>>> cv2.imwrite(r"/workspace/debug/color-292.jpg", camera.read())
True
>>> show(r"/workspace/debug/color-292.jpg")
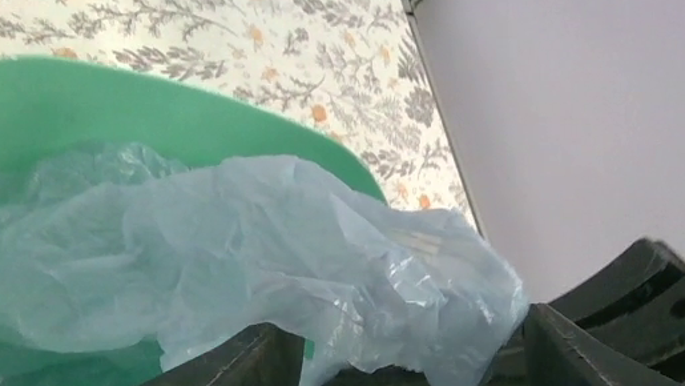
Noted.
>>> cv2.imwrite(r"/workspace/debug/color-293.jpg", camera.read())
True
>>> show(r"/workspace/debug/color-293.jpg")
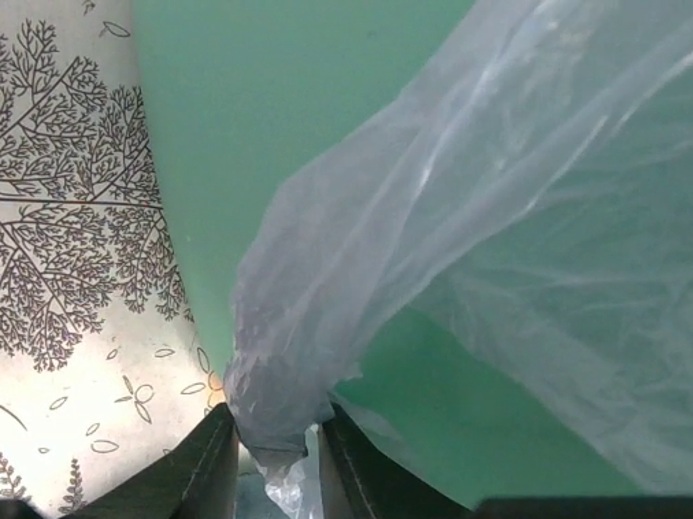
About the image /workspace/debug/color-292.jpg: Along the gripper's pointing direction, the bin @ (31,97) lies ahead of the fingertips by 0.096 m.
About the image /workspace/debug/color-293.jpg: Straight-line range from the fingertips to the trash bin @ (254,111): 0.071 m.
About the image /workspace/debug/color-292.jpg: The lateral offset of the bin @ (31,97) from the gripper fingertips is 0.147 m to the left.
